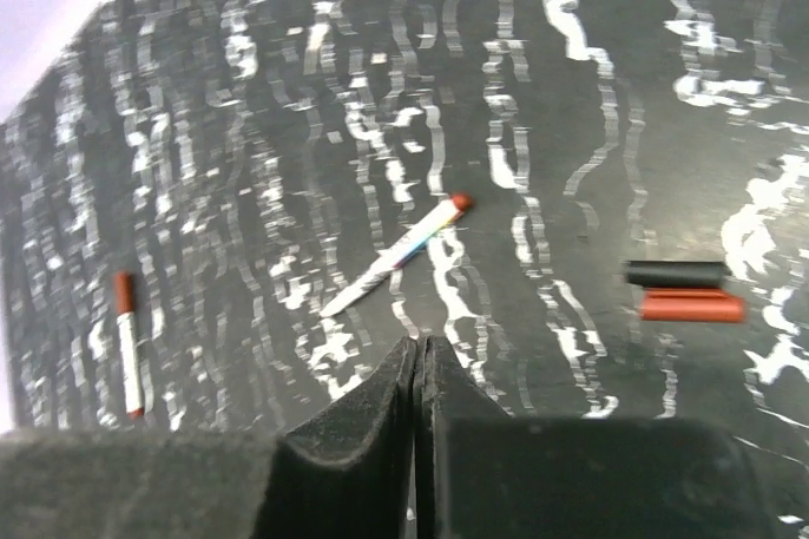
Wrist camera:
> How far is the white pen at (454, 205) from the end effector fingertips?
A: 8.8 cm B: 15.3 cm C: 26.7 cm
B: 15.3 cm
